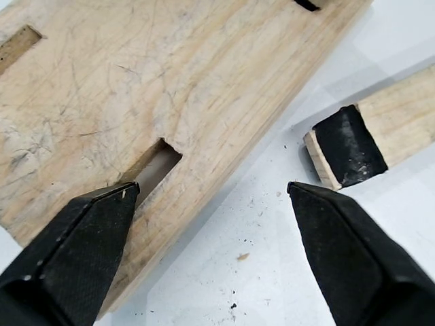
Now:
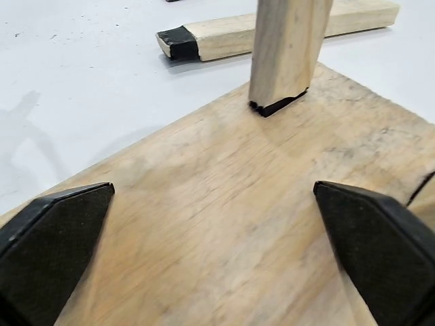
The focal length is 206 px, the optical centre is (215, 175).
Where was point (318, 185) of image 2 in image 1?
on the gripper
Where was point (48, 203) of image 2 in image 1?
on the gripper
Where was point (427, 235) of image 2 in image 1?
on the gripper
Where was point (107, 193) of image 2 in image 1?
on the gripper
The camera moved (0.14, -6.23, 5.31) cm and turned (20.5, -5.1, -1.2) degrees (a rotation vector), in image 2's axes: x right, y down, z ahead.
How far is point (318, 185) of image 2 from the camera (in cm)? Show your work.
In image 1: it moves with the camera, so can't triangulate
Depth by eye ≈ 8.9 cm
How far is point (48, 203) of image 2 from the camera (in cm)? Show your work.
In image 1: it moves with the camera, so can't triangulate
Depth by eye ≈ 6.6 cm
